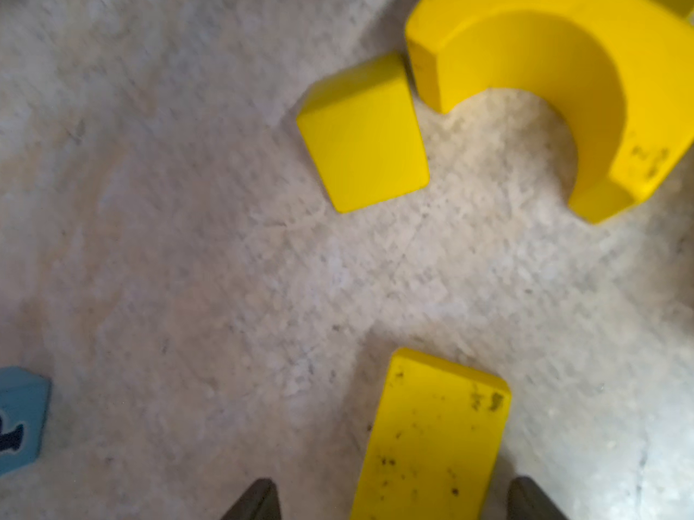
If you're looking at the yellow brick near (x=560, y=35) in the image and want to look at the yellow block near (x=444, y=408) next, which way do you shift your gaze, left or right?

Left

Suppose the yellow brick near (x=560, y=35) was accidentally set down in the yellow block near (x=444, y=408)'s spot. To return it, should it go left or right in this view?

Right

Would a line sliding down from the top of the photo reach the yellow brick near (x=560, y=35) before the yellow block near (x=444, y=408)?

Yes

